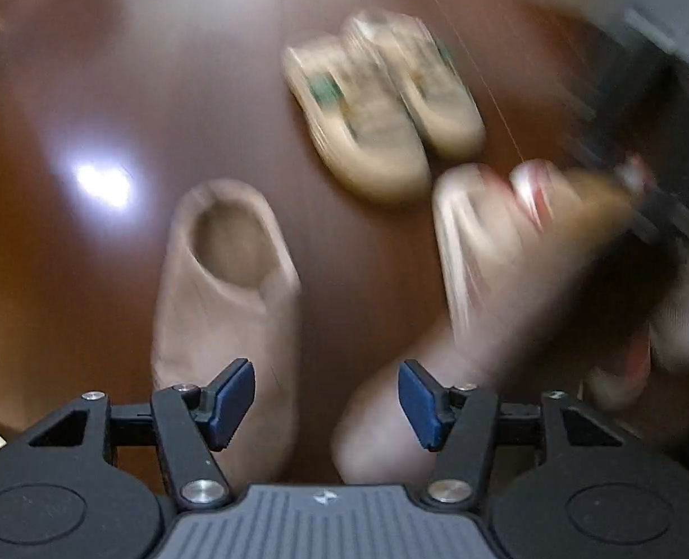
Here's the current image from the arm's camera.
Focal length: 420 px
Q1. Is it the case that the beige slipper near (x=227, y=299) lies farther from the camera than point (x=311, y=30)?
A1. no

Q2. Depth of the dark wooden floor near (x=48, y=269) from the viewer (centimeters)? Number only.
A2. 35.9

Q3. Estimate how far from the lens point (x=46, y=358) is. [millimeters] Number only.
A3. 327

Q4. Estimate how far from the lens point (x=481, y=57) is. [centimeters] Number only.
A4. 54.8

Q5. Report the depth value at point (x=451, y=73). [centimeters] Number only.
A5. 38.0

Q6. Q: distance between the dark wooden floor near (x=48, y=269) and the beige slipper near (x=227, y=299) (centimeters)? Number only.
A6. 22.6

